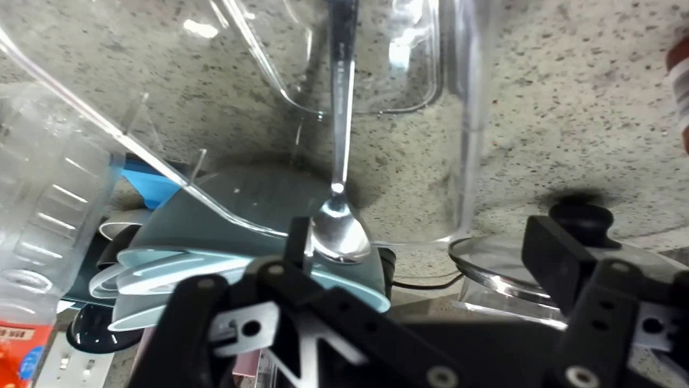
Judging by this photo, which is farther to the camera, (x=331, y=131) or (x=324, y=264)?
(x=331, y=131)

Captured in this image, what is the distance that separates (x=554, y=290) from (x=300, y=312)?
0.096 metres

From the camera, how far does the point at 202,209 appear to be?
10.39 inches

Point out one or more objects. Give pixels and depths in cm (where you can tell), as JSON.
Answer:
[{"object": "clear plastic container", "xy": [467, 161]}, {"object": "light blue bowl", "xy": [232, 206], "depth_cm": 26.4}, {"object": "glass lid", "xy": [498, 264]}, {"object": "metal spoon", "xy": [342, 113]}]

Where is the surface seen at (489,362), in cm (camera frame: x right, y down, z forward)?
(3.0, 3.6, 8.4)

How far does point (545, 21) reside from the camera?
0.560 feet

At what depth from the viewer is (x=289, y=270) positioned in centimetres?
11.6

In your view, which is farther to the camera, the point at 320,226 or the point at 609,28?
the point at 320,226

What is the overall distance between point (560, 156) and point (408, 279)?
16.07 inches

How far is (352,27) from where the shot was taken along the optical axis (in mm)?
183

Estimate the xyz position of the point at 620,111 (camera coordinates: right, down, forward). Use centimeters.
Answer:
(14.8, -4.5, 21.4)

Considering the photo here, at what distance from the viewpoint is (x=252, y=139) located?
29.9cm

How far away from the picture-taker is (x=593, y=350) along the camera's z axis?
0.253 ft

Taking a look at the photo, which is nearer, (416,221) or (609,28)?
(609,28)

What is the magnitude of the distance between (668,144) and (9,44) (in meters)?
0.397

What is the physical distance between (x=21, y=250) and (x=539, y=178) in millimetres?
345

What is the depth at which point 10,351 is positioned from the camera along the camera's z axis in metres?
0.232

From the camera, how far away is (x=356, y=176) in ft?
1.073
